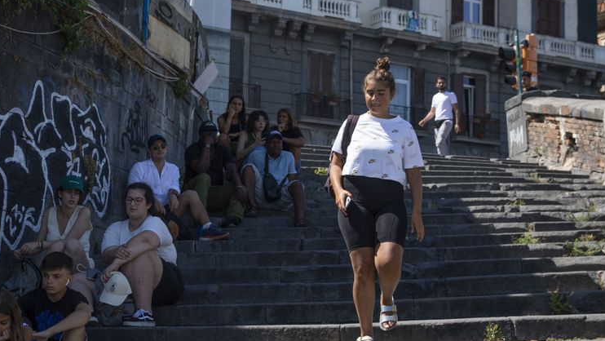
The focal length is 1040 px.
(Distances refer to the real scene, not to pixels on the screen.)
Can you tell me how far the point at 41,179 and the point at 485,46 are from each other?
25.9 metres

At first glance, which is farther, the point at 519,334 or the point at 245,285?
the point at 245,285

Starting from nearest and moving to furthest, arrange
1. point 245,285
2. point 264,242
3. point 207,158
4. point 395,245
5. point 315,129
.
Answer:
1. point 395,245
2. point 245,285
3. point 264,242
4. point 207,158
5. point 315,129

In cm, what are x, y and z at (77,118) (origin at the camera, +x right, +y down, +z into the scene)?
(-202, -47, 922)

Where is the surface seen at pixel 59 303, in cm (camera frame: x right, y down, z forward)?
(-156, 86, 657)

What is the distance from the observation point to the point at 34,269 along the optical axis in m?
7.56

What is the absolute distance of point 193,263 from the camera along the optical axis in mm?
9427

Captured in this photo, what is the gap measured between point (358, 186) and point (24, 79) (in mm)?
3104

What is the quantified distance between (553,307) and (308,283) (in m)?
1.89

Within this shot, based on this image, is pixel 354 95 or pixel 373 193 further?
pixel 354 95

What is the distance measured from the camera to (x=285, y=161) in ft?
37.5

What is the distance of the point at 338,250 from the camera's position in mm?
9520

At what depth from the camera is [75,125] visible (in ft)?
30.1

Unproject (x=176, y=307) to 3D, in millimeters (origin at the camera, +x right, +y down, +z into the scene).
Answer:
(-961, 1049, 7877)

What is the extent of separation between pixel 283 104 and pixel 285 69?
1.01m

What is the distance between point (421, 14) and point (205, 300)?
24757 millimetres

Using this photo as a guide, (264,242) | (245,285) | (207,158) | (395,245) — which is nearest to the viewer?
(395,245)

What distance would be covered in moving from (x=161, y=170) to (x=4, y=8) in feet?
8.91

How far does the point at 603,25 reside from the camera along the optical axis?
4477cm

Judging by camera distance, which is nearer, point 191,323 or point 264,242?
point 191,323

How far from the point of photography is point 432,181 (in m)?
14.0

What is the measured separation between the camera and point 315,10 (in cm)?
2986

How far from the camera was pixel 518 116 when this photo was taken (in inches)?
698
